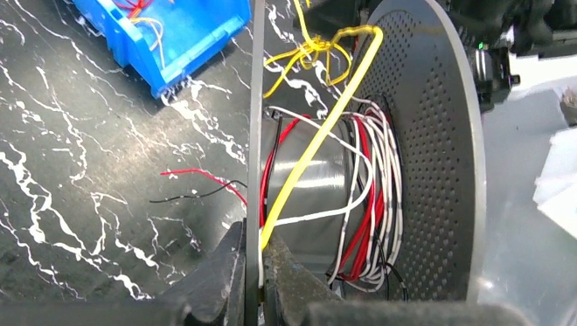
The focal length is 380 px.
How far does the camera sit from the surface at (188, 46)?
487 millimeters, roughly.
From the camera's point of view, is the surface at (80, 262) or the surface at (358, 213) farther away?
The surface at (80, 262), it's more distant.
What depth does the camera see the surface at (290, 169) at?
The surface at (290, 169) sits about 158 millimeters away.
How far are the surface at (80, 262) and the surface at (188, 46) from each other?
~294 millimeters
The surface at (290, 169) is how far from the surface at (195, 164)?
332 millimeters
